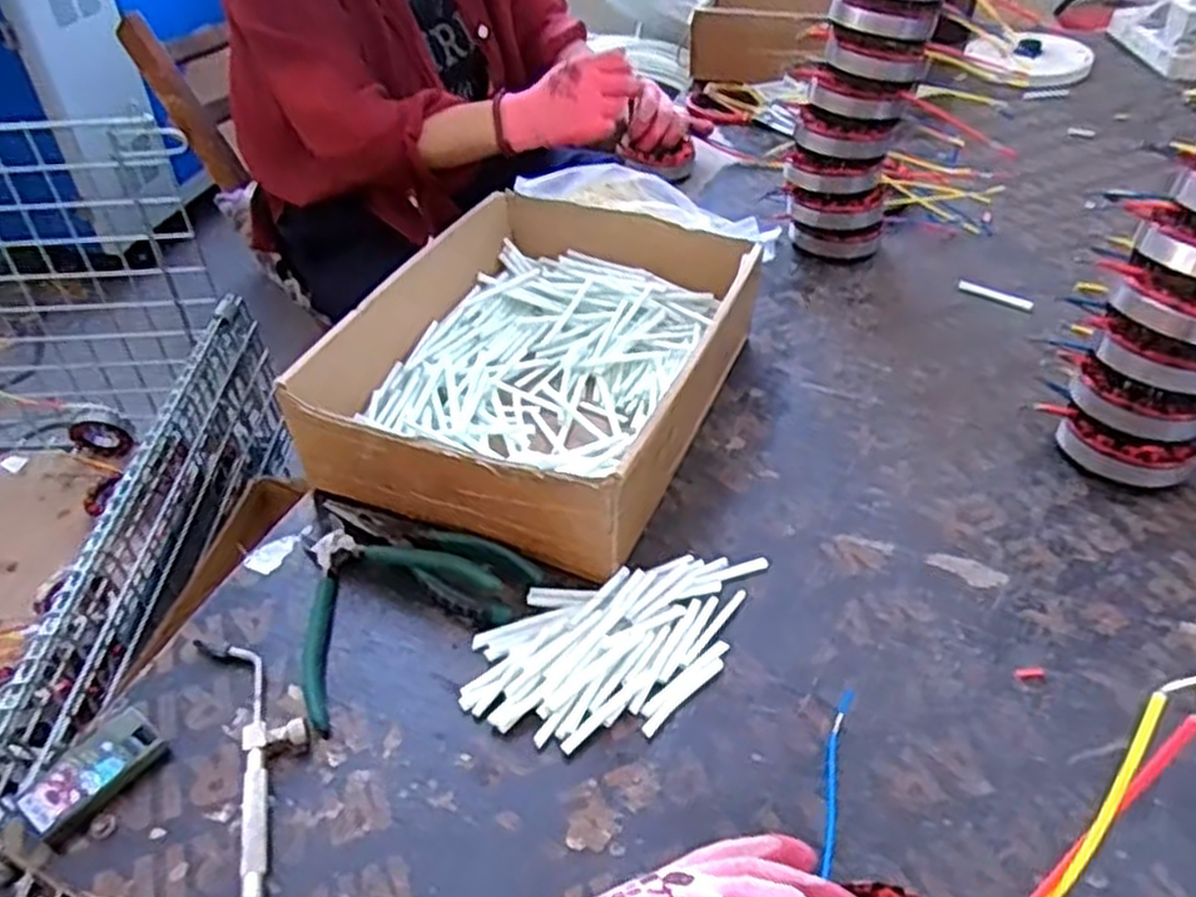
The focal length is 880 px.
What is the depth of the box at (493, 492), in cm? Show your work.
Edge pixels: (284, 374), (663, 498)
Physical span ≈ 29.7 cm
Apparent span = √((663 − 284)² + (498 − 374)²) = 399 px
Depth = focal length × physical span / apparent span = 880 × 29.7 / 399 = 65.5 cm
